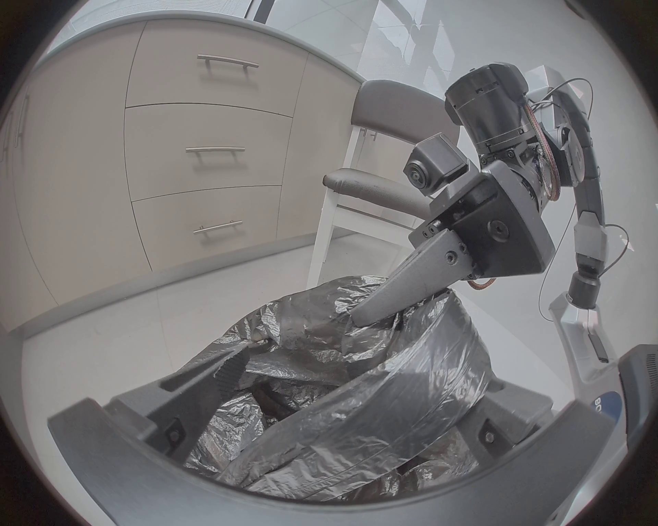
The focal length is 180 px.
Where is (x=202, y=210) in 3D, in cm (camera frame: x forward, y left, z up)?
(42.5, 35.9, 15.2)

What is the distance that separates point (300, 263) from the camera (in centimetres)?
79.1

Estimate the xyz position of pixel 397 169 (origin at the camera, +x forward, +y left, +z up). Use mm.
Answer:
(985, -428, 587)

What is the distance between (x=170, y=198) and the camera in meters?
0.342

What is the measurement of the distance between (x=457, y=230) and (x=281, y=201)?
0.611m

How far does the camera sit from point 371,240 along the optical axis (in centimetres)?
117.8

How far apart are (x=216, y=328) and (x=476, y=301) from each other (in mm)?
1299

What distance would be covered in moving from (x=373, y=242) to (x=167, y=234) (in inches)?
42.48

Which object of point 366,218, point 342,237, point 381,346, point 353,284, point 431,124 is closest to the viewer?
point 381,346

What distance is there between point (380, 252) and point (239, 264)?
0.797m

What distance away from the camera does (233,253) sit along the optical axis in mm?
629

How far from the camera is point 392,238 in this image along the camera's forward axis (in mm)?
343

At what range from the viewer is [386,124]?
0.485m

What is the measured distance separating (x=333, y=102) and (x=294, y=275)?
66.8cm

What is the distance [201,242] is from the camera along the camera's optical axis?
47.6 cm

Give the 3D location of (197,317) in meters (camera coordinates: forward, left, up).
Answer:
(0.450, 0.397, -0.164)

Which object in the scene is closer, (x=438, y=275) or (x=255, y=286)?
(x=438, y=275)

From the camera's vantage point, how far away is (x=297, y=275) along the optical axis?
0.728 metres

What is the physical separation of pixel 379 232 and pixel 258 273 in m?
0.516

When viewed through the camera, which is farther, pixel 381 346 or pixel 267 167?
pixel 267 167

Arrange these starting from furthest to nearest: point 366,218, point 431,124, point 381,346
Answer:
point 431,124, point 366,218, point 381,346

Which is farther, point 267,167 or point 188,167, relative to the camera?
point 267,167

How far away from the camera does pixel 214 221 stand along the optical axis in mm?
473
